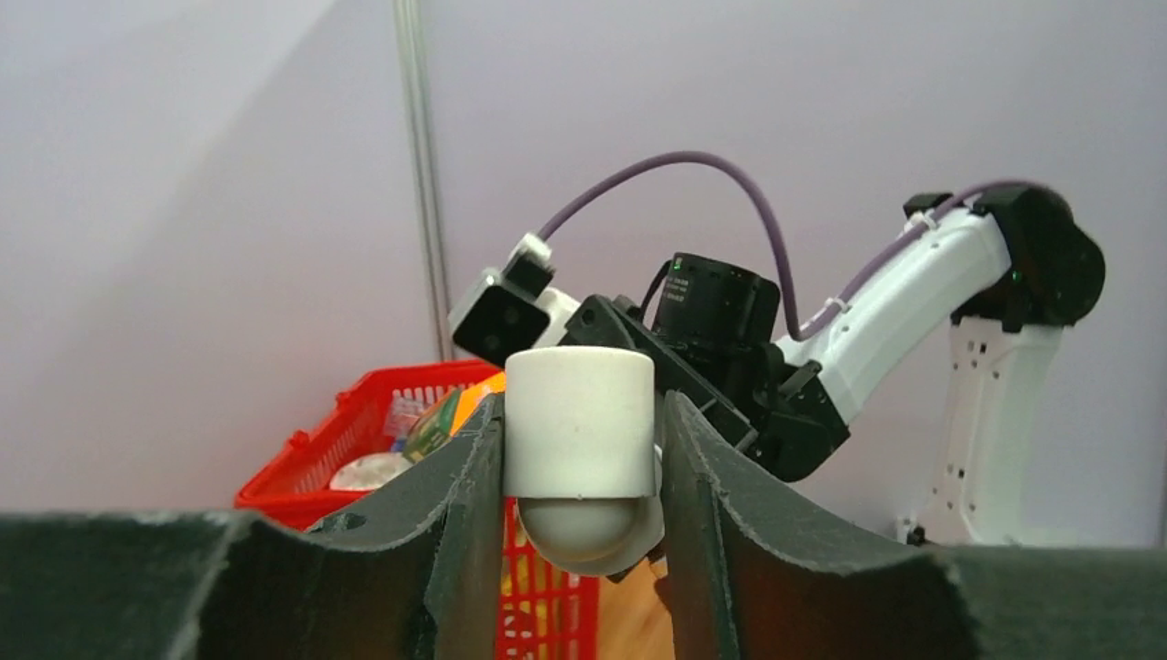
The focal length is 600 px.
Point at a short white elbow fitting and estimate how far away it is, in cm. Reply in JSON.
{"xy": [581, 454], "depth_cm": 11.9}
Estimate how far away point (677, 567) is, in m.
0.106
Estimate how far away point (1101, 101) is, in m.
0.649
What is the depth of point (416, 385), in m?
0.885
